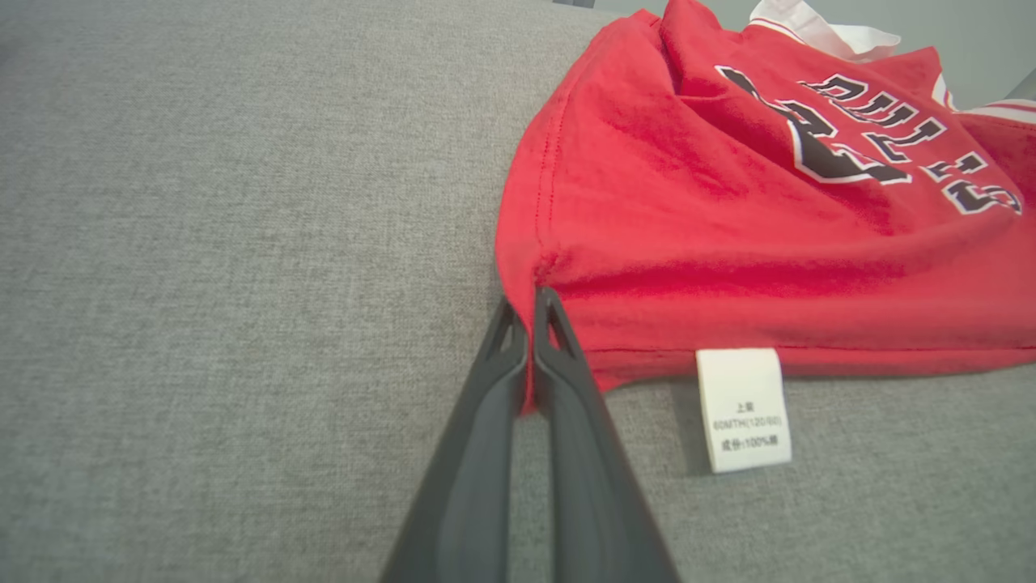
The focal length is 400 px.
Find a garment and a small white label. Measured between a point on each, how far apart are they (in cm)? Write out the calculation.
Garment: at (764, 199), depth ≈ 17.2 cm
Small white label: at (739, 373), depth ≈ 11.8 cm
Difference in the image plane ≈ 7.6 cm
Depth difference = 17.2 - 11.8 = 5.4 cm
Straight-line distance = √(difference in the image plane² + depth difference²) = √(7.6² + 5.4²) = 9.3 cm
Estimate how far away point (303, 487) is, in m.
0.092
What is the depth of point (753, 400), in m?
0.114
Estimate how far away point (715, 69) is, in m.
0.207
